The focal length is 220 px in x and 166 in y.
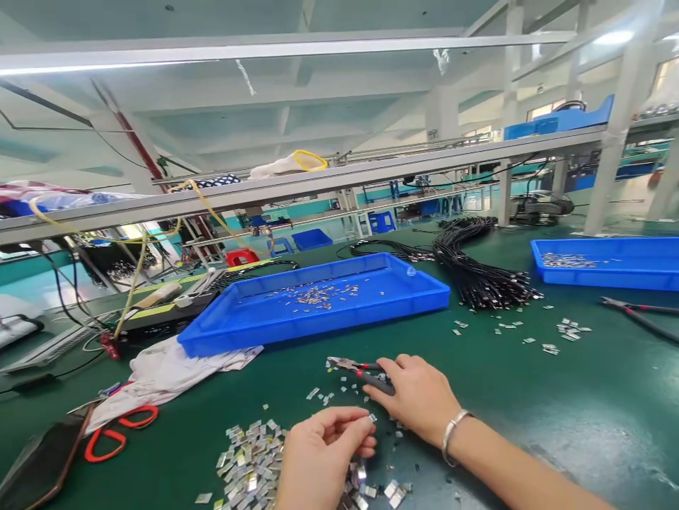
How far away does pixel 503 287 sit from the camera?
47.6 cm

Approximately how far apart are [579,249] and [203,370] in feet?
3.328

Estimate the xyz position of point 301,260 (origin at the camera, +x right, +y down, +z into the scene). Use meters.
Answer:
(-0.192, 0.037, 1.118)

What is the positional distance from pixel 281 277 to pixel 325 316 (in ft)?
1.251

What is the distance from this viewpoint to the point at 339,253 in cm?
109.7

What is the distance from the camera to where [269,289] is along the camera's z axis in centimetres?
76.6

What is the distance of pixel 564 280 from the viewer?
498mm

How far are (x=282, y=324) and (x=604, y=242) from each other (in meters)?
0.888

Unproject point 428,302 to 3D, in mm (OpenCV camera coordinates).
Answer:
(190, 134, 475)

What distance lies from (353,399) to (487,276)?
42.2cm

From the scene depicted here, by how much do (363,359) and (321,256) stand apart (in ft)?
2.521

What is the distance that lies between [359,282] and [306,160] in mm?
469

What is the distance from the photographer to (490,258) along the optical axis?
924 mm

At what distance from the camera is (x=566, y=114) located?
667mm

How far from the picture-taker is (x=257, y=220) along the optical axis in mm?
555

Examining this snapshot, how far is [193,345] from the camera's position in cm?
42.6

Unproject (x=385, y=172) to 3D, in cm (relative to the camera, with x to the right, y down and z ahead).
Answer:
(11.0, -26.3, 52.8)

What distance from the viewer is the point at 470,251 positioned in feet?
3.344
